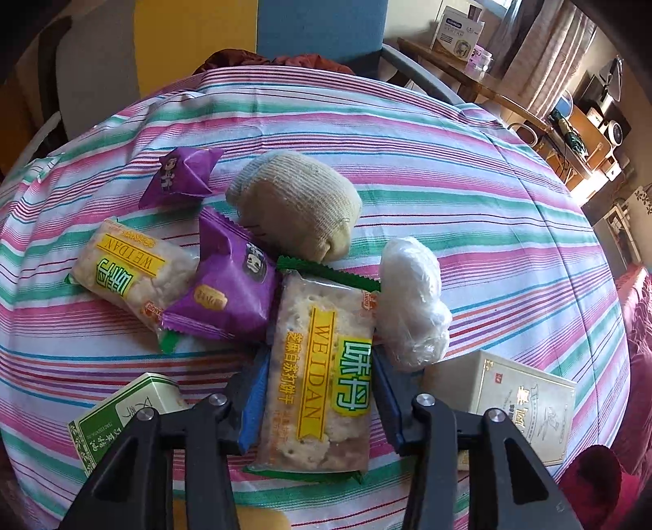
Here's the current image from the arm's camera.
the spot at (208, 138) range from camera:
0.19 meters
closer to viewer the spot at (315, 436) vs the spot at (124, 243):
The spot at (315, 436)
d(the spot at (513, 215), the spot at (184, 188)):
0.31 meters
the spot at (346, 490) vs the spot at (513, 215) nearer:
The spot at (346, 490)
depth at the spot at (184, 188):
0.14 meters
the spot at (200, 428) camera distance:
0.06 meters
